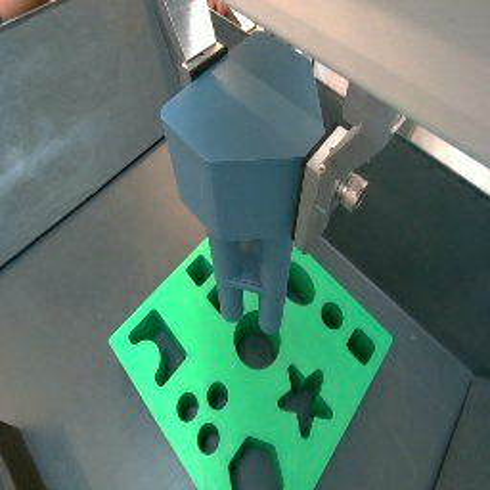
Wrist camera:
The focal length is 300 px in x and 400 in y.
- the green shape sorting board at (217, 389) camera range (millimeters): 333
